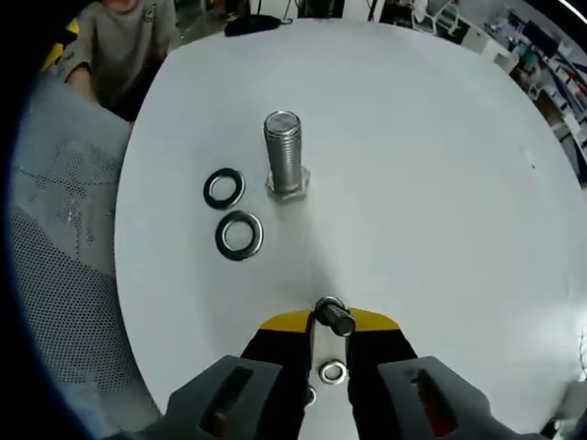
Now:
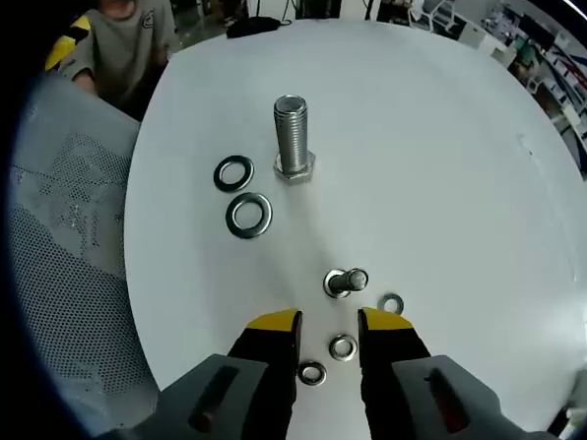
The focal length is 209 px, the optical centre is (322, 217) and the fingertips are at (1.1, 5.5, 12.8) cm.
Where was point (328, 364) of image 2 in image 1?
[318, 386]
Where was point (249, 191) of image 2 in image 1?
[240, 209]
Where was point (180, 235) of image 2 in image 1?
[170, 252]
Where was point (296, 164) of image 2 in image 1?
[290, 183]
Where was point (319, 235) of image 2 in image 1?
[313, 256]
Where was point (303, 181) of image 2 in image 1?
[297, 200]
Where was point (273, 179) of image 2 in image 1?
[265, 197]
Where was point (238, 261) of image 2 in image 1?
[229, 283]
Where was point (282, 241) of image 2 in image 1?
[273, 264]
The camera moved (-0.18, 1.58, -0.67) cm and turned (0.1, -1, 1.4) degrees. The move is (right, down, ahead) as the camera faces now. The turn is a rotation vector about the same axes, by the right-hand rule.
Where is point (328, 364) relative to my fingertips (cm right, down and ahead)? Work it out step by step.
Match in image 1: (318, 386)
Lens distortion: too large to triangulate
Depth by eye ≈ 11.4 cm
Right of the camera ≈ 0.4 cm
Down from the camera ≈ 9.8 cm
From the fingertips = (right, down, depth) − fingertips = (0.4, 9.8, 11.4) − (1.1, 5.5, 12.8) = (-0.7, 4.3, -1.4) cm
Is that point where the fingertips would close? no
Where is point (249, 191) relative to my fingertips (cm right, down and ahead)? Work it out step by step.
Match in image 1: (240, 209)
Lens distortion: small
Without the rotation = (240, 209) rotated by (-0.1, 1, -1.4) degrees = (244, 211)
Disparity in y = 211 − 191 = 20 px
Pixels from centre = 211 − 217 = -6 px
Depth = (focal length × move down − pixels from centre × move ahead) ÷ disparity = (209 × 1.58 − (-6) × (-0.67)) ÷ 20 = (330.22 − 4.02) ÷ 20 = 326.2 ÷ 20 = 16.3 cm
Right of the camera ≈ -6.0 cm
Down from the camera ≈ -2.2 cm
From the fingertips = (right, down, depth) − fingertips = (-6.0, -2.2, 16.3) − (1.1, 5.5, 12.8) = (-7.1, -7.7, 3.5) cm
Is that point where the fingertips would close? no
